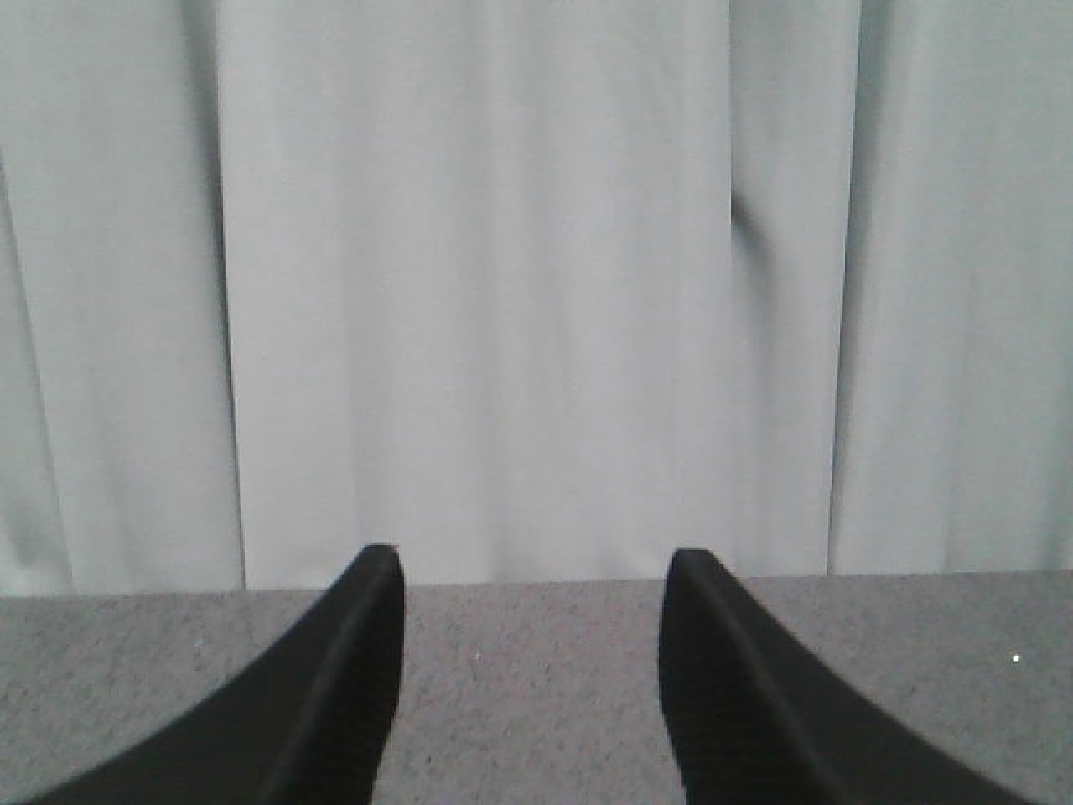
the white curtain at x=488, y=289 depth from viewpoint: 556 millimetres
